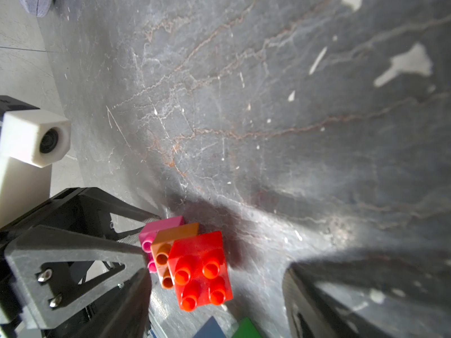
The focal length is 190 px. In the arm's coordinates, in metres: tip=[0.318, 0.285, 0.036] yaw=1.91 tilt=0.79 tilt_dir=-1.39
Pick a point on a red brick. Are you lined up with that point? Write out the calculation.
Red brick: pixel (199, 269)
Spot straight below the gripper: (251, 250)
Error right in the image ≈ -0.018 m
Error up in the image ≈ -0.009 m
Image right, in the arm's axes = (cos(yaw), sin(yaw)) = (cos(1.91), sin(1.91)) = (-0.333, 0.943)
Image up, in the arm's axes = (-sin(yaw), cos(yaw)) = (-0.943, -0.333)
Move = error right × image right + error up × image up = -0.018 × (-0.333, 0.943) + (-0.009) × (-0.943, -0.333) = (0.014, -0.014) m
Goal = tip + move = (0.318, 0.285) + (0.014, -0.014) = (0.332, 0.271) m
Length of the move = √(0.014² + (-0.014)²) = 0.01980 m
Lined up (within 0.02 m)? 0.01980 < 0.02, so yes
